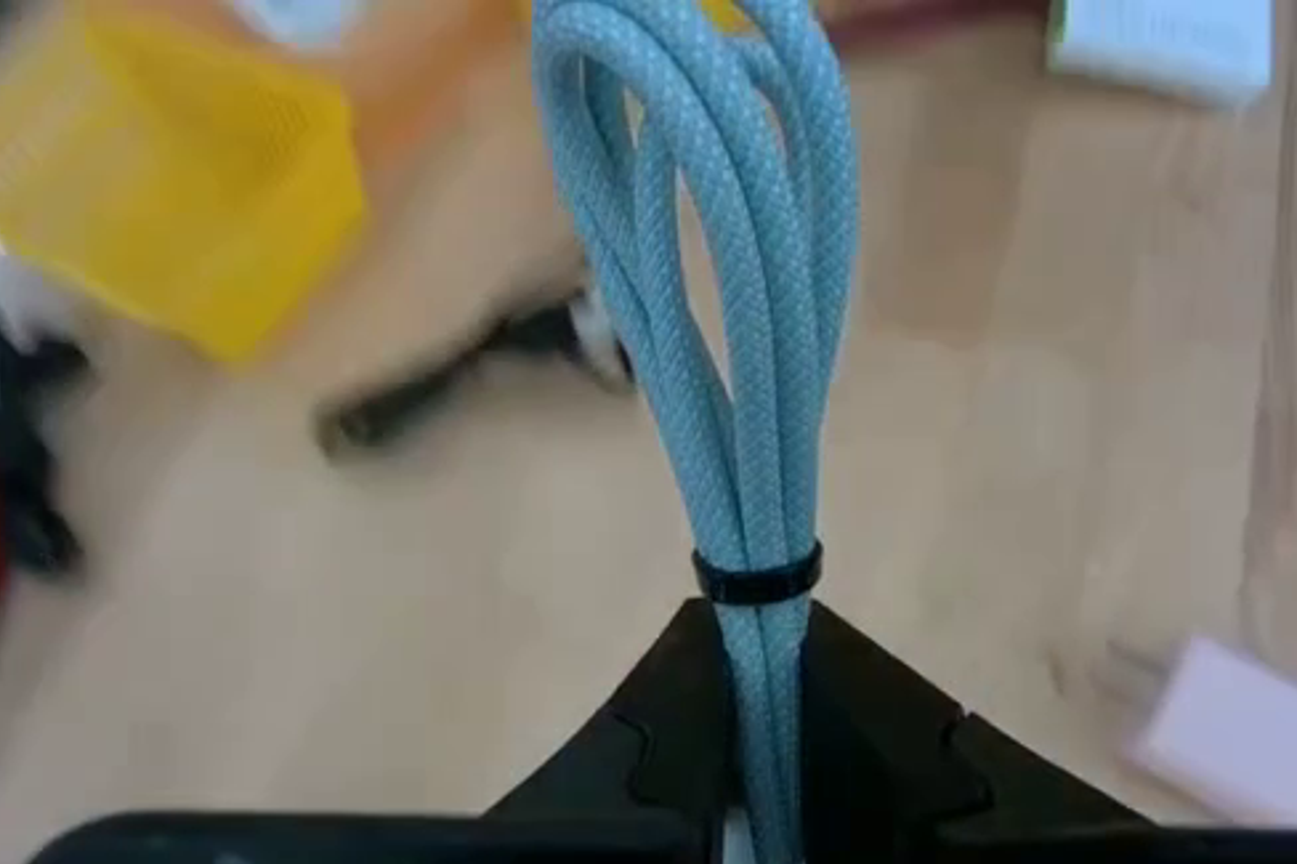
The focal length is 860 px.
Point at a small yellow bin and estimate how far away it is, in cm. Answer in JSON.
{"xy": [144, 155], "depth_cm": 38.5}
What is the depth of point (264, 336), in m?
0.344
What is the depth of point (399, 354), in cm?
33.4
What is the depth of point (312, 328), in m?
0.344
